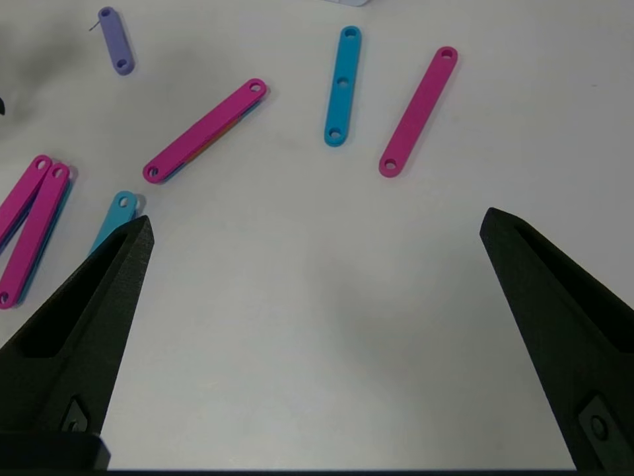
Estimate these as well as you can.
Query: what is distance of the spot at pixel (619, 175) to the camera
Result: 0.325 metres
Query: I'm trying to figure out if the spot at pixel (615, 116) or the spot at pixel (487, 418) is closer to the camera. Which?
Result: the spot at pixel (487, 418)
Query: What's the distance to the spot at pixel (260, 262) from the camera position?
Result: 0.324 metres
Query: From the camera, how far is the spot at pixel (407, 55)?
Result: 0.376 metres
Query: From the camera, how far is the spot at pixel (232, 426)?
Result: 0.285 metres
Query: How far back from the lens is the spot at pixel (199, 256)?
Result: 0.329 metres
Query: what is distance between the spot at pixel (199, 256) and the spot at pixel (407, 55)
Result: 0.243 metres
